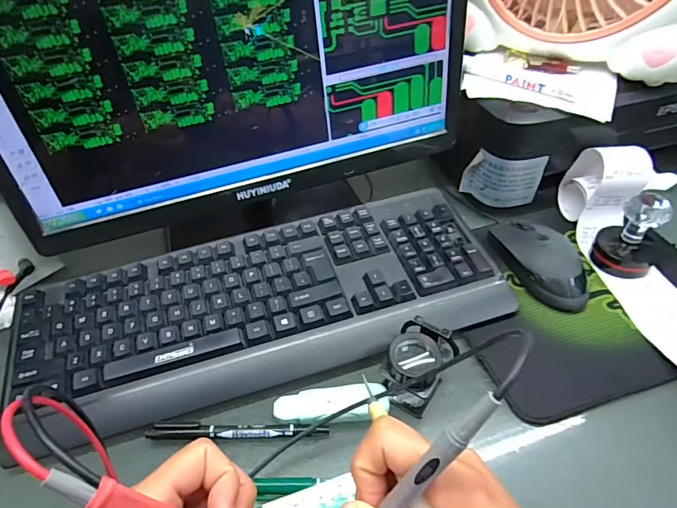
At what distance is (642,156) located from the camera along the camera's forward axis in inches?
18.11

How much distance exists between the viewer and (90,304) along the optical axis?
0.382 m

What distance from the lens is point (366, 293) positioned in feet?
1.292

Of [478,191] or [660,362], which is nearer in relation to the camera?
[660,362]

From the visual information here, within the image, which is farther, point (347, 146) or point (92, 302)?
point (347, 146)

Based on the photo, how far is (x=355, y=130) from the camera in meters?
0.442

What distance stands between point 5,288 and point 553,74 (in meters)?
0.602

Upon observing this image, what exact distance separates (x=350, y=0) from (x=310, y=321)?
275 millimetres

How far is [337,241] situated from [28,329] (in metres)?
0.288

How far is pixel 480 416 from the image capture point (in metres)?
0.177

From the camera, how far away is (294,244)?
0.428 m

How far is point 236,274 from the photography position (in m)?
0.405

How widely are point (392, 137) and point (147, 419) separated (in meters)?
0.348

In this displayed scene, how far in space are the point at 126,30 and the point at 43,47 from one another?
0.062m

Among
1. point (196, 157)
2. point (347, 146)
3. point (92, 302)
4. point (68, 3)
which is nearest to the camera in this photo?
point (68, 3)

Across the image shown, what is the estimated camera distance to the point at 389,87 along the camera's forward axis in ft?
1.409

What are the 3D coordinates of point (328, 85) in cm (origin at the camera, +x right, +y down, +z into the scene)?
(-1.0, -15.7, 40.7)

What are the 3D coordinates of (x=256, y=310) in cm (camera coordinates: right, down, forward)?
(-7.2, 5.0, 38.0)

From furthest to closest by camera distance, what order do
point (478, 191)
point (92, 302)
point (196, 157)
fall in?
1. point (196, 157)
2. point (478, 191)
3. point (92, 302)

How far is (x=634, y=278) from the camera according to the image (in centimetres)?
43.6

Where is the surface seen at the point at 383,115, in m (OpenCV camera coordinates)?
(0.044, -0.138, 0.443)

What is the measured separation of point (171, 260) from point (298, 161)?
16.0 cm

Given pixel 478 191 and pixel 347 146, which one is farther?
pixel 478 191
